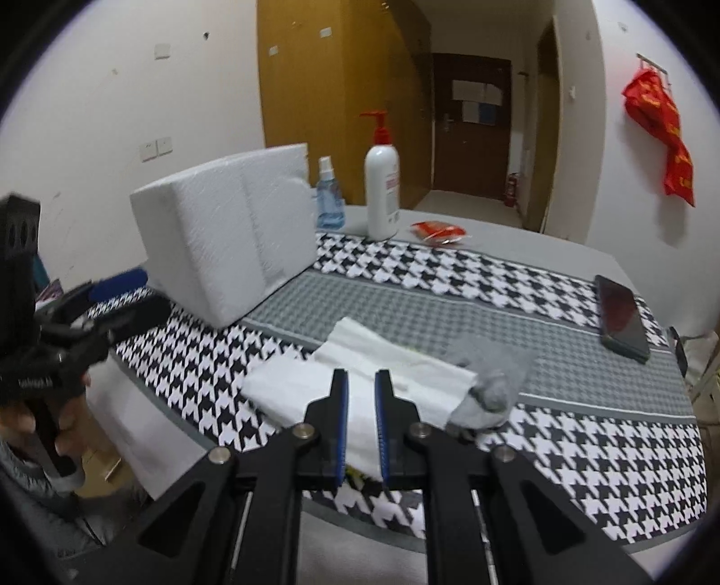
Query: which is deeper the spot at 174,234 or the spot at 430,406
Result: The spot at 174,234.
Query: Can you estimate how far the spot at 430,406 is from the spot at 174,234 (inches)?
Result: 9.8 in.
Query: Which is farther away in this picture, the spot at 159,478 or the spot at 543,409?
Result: The spot at 543,409.
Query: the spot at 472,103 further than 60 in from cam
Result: Yes.
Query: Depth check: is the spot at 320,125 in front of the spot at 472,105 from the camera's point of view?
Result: Yes.
